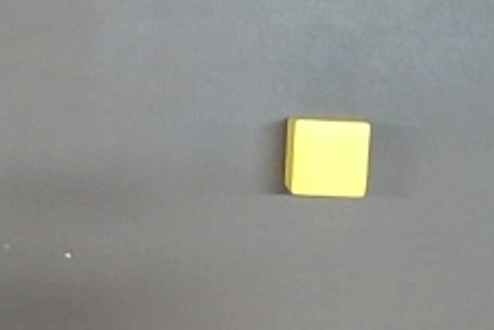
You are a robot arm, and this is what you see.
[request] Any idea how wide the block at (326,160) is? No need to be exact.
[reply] I'd say 0.06 m.
